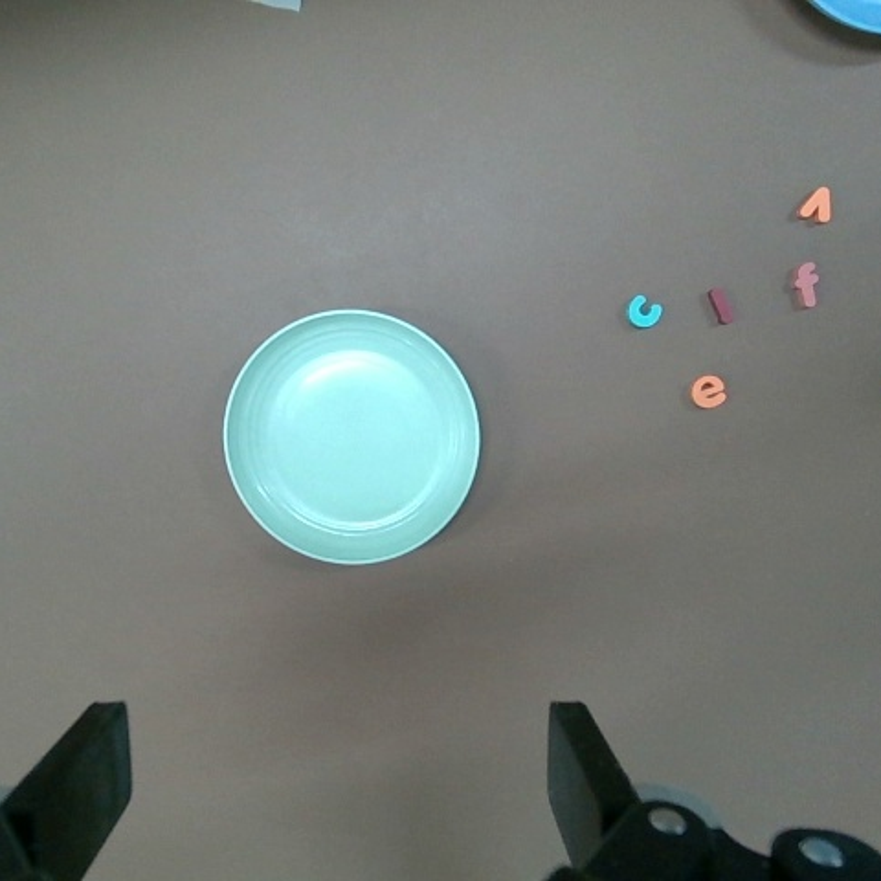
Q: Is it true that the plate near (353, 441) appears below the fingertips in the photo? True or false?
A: false
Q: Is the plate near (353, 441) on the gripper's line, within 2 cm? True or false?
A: false
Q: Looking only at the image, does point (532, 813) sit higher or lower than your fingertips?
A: lower
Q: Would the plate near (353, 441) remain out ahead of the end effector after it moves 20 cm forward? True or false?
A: true
